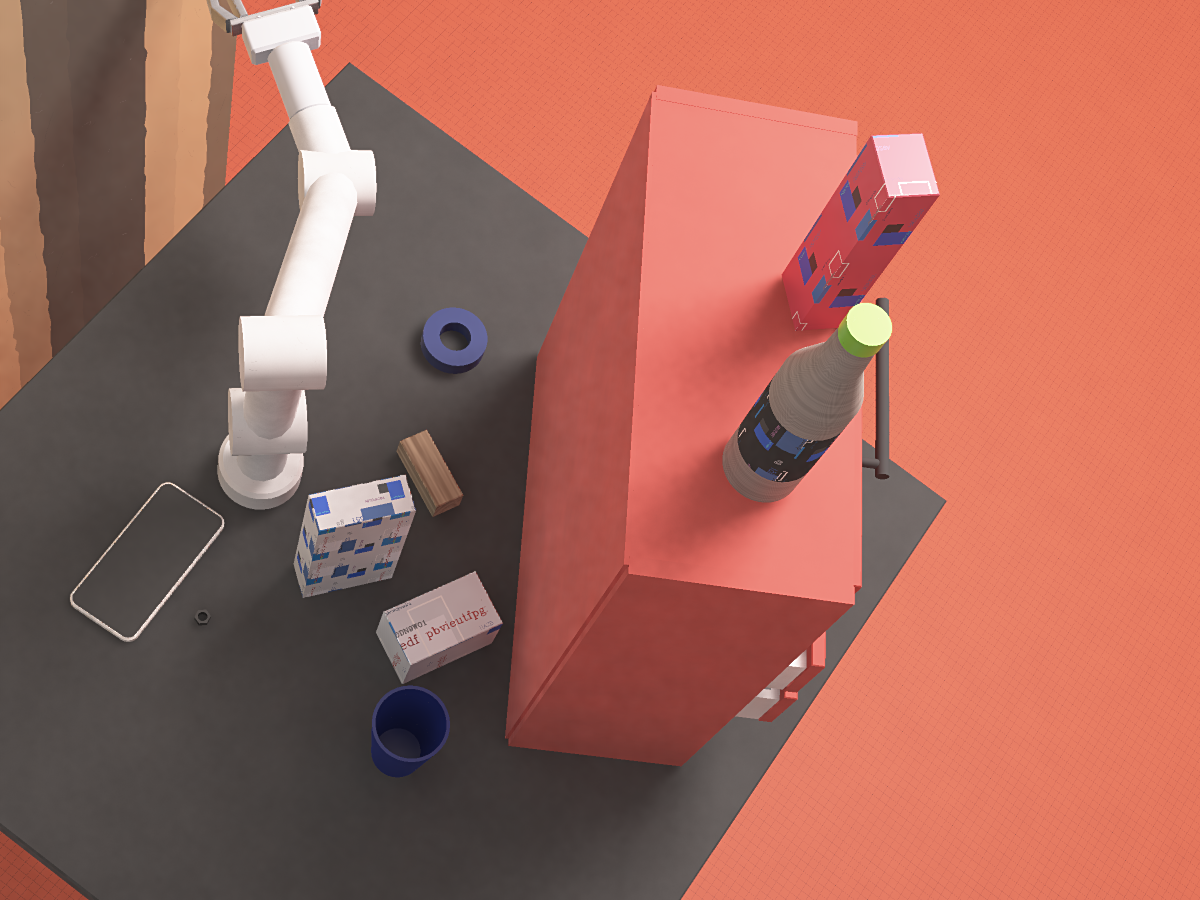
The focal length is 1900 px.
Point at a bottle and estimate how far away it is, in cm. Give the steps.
Location: (804, 408)
Edge pixels: (777, 373), (844, 428)
Span in the image = sqrt((844 - 777)^2 + (428 - 373)^2) = 87 px
Actual span: about 5.8 cm
Distance = focal length * actual span / span in the image = 1900 * 5.8 / 87 = 126.7 cm
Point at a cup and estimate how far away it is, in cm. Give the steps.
Location: (407, 730)
Edge pixels: (410, 686), (410, 773)
Span in the image = 773 - 686 = 87 px
Actual span: about 7.6 cm
Distance = focal length * actual span / span in the image = 1900 * 7.6 / 87 = 166.0 cm
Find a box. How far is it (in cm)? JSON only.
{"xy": [353, 535], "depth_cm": 166.7}
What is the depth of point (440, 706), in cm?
167.7
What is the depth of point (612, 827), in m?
1.769
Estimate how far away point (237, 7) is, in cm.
179.0
